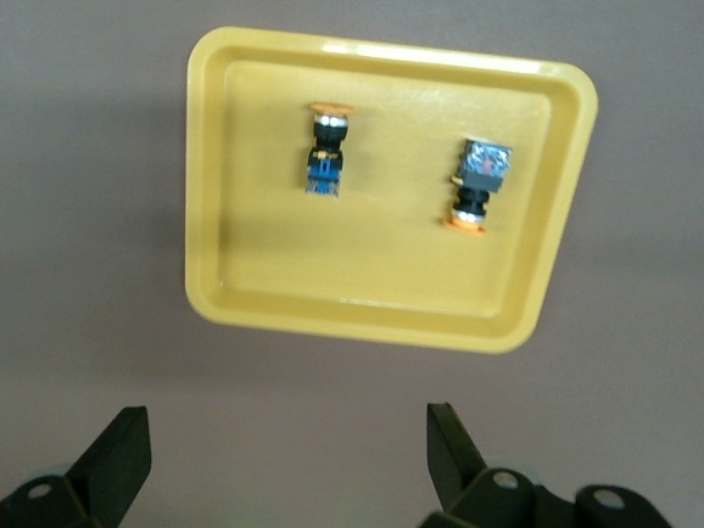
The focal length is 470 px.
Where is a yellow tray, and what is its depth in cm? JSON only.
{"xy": [363, 264], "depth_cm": 45.8}
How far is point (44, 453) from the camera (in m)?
0.55
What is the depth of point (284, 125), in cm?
41.9
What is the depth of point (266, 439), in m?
0.53
